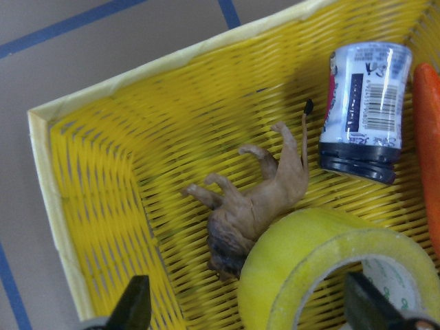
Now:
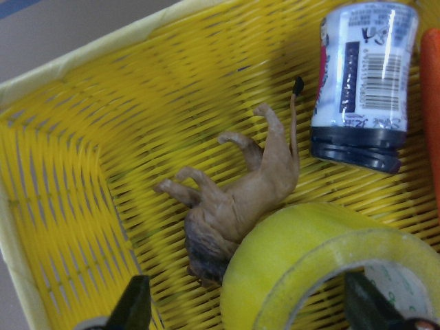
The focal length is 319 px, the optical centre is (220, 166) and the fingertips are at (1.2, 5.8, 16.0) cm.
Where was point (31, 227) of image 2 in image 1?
[78, 222]
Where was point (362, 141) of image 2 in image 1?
[364, 156]
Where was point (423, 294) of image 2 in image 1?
[413, 287]
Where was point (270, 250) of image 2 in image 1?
[285, 246]
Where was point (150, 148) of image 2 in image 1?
[177, 156]
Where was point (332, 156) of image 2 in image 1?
[338, 167]
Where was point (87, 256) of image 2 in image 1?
[121, 249]
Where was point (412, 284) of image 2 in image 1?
[403, 278]
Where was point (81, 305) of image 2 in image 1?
[117, 291]
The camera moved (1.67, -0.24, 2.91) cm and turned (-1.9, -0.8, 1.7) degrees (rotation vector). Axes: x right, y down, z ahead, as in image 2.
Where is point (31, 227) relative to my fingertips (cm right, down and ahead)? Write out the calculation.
In image 1: (78, 222)
Lens distortion: small
Corrected for the turn = (78, 222) rotated by (1.9, 0.8, -1.7) degrees = (86, 215)
Disparity in x = 86 − 31 = 55 px
Pixels from centre = 86 − 220 = -134 px
Depth = (focal length × move right − pixels from centre × move ahead) / disparity = (319 × 1.67 − (-134) × 2.91) / 55 = (532.73 − (-389.94)) / 55 = 922.67 / 55 = 16.8 cm
Right of the camera = (x − centre x) × depth / focal length = (31 − 220) × 16.8 / 319 = -10.0 cm
Down from the camera = (y − centre y) × depth / focal length = (227 − 166) × 16.8 / 319 = 3.2 cm
Offset = (right, down, depth) − fingertips = (-10.0, 3.2, 16.8) − (1.2, 5.8, 16.0) = (-11.2, -2.6, 0.8) cm
Between the fingers? no
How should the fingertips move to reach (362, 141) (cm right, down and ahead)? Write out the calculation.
In image 1: (364, 156)
Lens distortion: small
Corrected for the turn = (364, 156) rotated by (1.9, 0.8, -1.7) degrees = (369, 141)
Disparity in x = 369 − 362 = 7 px, too small to triangulate
Depth by eye ≈ 16.1 cm
Right of the camera = (x − centre x) × depth / focal length = (362 − 220) × 16.1 / 319 = 7.2 cm
Down from the camera = (y − centre y) × depth / focal length = (141 − 166) × 16.1 / 319 = -1.3 cm
Offset = (right, down, depth) − fingertips = (7.2, -1.3, 16.1) − (1.2, 5.8, 16.0) = (6.0, -7.1, 0.1) cm
Between the fingers? no
